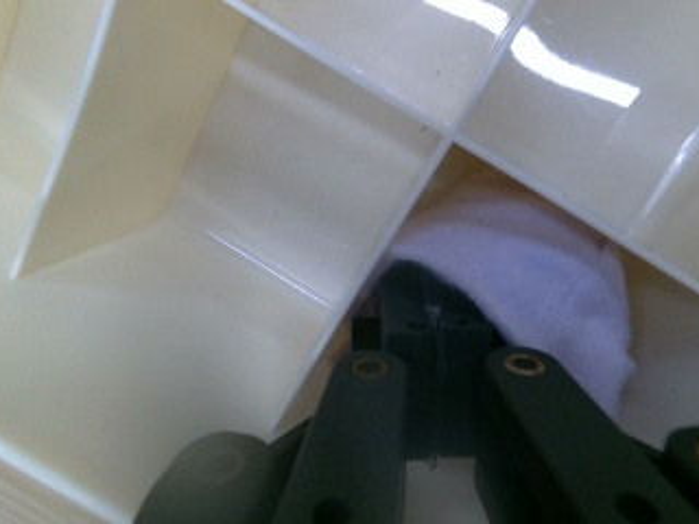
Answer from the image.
The surface at x=108, y=252 lies at roughly 0.113 m from the camera.
The z-distance from the camera to the surface at x=202, y=374 is 0.095 m.
In this image, the depth of the surface at x=564, y=110 is roughly 0.110 m.
The surface at x=186, y=184 sits 0.132 m from the camera.
